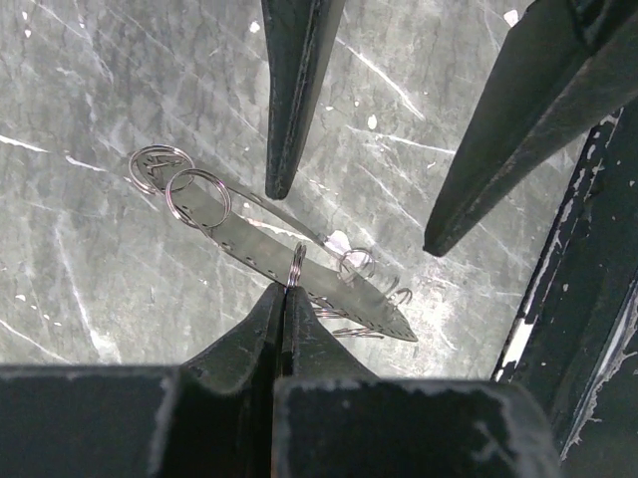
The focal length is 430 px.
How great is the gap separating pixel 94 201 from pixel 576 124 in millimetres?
277

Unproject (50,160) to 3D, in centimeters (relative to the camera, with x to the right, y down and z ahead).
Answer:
(-17.7, -5.2, 27.6)

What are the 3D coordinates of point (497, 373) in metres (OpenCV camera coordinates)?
(0.122, 0.092, 0.295)

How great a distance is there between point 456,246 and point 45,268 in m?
0.28

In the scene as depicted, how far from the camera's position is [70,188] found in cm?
27.8

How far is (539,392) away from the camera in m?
0.30

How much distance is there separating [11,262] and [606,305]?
400 mm

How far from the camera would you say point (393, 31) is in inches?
10.62

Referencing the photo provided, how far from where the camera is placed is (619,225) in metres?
0.28

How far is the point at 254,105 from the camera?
27.4 cm

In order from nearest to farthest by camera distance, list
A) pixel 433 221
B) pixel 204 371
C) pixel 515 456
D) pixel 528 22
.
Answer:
pixel 515 456 → pixel 204 371 → pixel 528 22 → pixel 433 221

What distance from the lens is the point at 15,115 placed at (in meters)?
0.27

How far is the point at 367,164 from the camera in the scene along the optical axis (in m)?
0.28

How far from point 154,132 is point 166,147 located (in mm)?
14

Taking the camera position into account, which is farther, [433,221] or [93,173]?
[93,173]

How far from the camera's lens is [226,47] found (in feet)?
0.89

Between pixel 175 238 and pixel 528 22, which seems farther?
pixel 175 238
